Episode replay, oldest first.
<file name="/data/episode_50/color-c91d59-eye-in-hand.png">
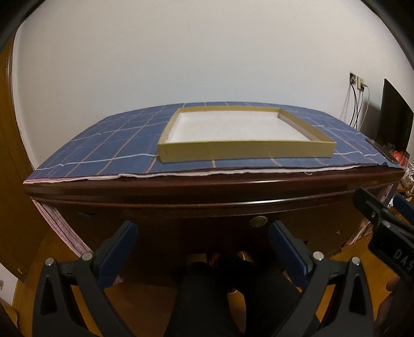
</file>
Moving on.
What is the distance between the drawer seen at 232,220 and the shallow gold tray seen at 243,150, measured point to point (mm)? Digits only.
105
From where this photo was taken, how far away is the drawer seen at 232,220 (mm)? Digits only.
231
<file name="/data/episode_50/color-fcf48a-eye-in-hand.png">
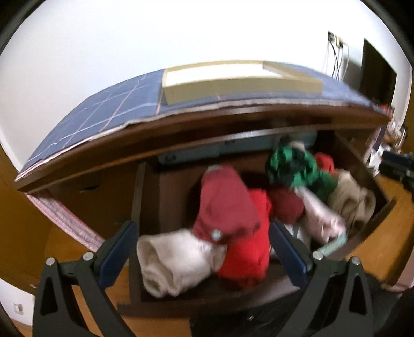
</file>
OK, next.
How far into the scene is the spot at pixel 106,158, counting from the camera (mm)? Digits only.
201
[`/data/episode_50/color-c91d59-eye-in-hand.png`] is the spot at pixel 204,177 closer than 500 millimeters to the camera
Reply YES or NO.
YES
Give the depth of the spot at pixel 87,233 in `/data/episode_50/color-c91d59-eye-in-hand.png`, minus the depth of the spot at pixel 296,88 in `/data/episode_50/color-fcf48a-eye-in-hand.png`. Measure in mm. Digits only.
132
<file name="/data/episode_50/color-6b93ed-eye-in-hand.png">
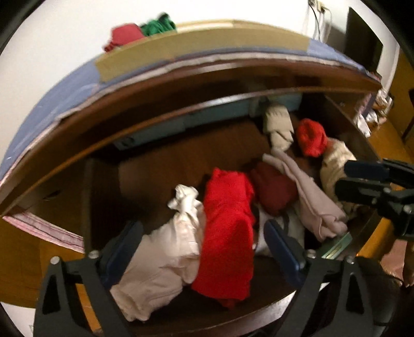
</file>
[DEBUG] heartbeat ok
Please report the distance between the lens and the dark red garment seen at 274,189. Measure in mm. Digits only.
156
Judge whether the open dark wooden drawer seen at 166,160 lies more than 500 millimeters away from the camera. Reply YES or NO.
NO
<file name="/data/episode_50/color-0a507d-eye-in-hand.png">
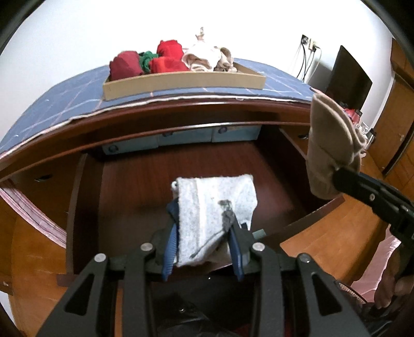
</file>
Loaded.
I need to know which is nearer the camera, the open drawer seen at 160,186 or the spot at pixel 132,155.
open drawer seen at 160,186
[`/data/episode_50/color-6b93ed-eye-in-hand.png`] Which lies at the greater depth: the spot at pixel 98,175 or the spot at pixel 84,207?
spot at pixel 98,175
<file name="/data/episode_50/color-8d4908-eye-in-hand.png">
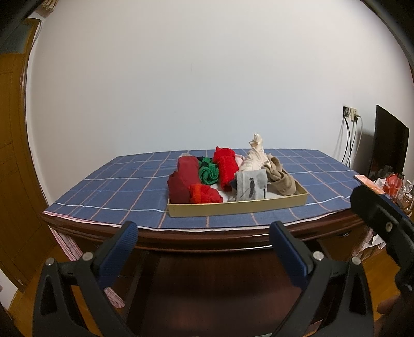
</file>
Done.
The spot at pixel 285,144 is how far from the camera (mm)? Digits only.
793
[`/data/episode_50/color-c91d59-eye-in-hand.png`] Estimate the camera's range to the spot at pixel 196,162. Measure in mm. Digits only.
219
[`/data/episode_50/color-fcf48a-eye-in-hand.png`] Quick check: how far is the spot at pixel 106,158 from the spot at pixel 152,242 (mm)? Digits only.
135
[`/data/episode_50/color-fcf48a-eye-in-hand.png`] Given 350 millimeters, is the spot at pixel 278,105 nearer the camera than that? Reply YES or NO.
YES
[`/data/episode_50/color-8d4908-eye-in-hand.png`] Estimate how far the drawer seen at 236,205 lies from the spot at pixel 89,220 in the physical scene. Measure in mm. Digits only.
330
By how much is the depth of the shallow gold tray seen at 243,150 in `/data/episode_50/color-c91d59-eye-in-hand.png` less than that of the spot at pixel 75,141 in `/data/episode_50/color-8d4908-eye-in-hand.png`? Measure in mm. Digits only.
618
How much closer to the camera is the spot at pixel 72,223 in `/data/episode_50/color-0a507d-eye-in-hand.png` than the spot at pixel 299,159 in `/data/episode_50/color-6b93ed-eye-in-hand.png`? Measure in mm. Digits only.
80
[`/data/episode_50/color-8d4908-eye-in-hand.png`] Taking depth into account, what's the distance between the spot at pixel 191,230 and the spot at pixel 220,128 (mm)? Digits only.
624
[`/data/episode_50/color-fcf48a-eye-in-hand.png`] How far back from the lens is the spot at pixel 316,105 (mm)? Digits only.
202
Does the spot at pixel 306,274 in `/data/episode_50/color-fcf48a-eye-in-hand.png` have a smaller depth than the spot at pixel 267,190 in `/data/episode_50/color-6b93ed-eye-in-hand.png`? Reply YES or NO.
YES
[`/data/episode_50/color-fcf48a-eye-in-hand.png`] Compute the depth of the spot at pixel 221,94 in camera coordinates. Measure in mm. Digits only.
212
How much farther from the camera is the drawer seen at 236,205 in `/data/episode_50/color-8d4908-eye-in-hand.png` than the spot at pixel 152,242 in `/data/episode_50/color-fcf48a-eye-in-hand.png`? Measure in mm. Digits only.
116
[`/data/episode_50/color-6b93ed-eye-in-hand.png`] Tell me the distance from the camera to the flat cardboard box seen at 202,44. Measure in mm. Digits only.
128
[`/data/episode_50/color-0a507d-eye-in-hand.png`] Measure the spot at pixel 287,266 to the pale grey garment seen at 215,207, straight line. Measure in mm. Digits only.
60
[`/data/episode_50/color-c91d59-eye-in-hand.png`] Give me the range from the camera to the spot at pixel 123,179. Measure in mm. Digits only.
199
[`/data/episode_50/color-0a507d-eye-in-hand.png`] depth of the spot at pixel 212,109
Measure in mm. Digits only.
233
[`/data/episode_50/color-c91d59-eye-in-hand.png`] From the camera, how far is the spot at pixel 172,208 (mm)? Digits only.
220
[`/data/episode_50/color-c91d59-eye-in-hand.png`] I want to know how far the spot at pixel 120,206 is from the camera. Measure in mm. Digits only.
221
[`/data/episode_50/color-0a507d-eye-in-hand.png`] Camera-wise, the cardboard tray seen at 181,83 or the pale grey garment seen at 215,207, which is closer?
pale grey garment
